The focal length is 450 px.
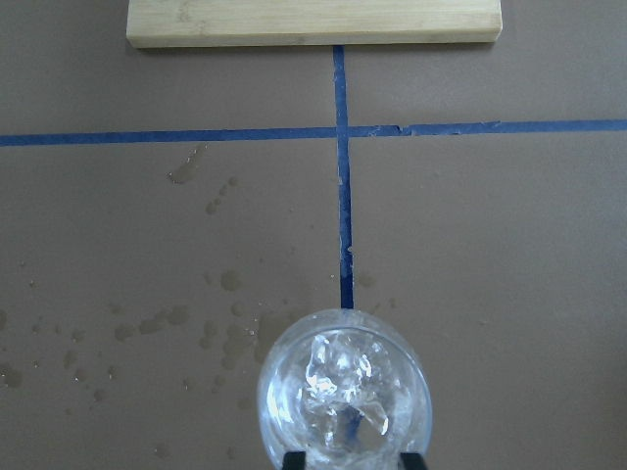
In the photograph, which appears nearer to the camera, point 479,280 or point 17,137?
point 479,280

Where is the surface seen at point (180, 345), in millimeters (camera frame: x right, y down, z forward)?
(-107, 90, 363)

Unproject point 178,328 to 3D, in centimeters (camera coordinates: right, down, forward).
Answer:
(-11.0, 7.7, 36.6)

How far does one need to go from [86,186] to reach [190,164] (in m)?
0.091

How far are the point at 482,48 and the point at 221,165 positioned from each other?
10.06 inches

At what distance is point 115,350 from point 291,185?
196mm

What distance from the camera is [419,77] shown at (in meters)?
0.403

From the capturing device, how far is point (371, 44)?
0.409 metres

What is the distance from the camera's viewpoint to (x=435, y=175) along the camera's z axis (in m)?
0.386

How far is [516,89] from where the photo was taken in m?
0.399

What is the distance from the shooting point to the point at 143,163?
0.393 meters

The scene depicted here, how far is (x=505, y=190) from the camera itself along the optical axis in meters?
0.382

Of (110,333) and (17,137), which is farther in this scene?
(17,137)

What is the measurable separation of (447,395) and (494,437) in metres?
0.046

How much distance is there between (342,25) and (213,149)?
15.6cm

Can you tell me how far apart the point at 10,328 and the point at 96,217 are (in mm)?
112

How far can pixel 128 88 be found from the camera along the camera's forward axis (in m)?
0.407

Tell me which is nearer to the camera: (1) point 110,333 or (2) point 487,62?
(1) point 110,333

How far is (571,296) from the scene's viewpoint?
1.194 feet

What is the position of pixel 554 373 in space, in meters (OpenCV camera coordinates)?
(0.187, 0.109, 0.353)

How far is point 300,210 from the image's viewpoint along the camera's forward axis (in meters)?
0.382
